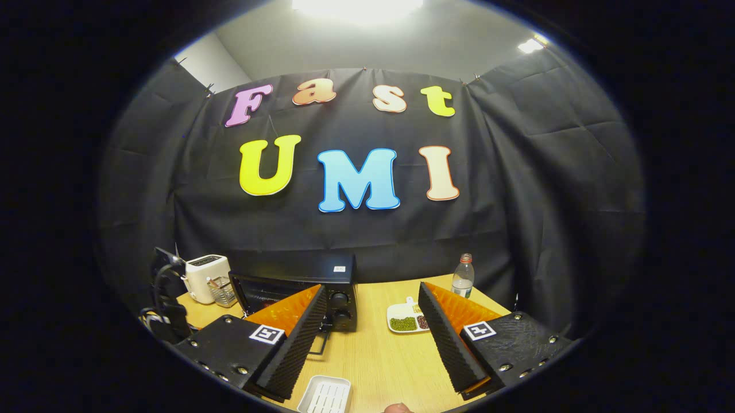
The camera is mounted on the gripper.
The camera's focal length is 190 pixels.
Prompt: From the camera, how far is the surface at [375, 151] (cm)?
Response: 75.3 centimetres

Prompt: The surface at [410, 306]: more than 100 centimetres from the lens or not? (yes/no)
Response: no

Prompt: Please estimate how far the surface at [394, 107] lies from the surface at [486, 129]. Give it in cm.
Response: 56.4 centimetres

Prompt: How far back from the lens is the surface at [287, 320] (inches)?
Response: 3.3 inches

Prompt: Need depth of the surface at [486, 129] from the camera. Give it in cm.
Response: 82.6 centimetres

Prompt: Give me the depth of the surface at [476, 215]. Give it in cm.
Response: 77.8 centimetres

